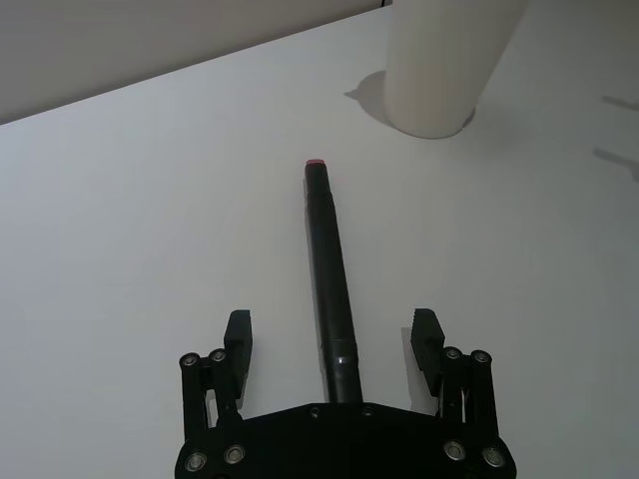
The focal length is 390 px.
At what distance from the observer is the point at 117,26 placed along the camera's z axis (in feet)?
0.906

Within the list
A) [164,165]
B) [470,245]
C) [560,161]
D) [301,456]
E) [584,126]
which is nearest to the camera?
[301,456]

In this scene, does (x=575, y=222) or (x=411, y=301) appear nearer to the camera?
(x=411, y=301)

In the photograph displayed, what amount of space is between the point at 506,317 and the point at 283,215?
13.0cm

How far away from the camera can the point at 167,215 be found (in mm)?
223

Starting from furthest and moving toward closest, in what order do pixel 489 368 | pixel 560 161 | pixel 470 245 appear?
pixel 560 161 > pixel 470 245 > pixel 489 368

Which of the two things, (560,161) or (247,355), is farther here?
(560,161)

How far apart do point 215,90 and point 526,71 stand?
276 millimetres

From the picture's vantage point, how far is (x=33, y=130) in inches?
10.37

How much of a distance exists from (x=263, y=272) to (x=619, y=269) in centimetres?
19.6

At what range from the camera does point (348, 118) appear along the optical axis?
11.50 inches

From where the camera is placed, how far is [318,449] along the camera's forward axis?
0.342ft

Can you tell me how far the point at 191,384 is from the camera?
5.55 inches

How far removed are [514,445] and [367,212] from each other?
5.31 inches

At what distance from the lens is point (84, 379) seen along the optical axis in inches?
6.45

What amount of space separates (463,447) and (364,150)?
203 mm

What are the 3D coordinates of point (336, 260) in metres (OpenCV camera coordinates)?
(0.009, 0.009, 0.192)

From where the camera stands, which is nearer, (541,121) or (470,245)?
(470,245)

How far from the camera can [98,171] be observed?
243 mm

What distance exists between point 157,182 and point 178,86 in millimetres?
110

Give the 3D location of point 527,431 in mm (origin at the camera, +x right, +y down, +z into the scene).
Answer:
(86, 78, 160)

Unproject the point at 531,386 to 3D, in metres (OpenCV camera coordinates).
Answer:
(0.094, 0.064, 0.172)

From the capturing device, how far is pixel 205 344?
0.579 ft
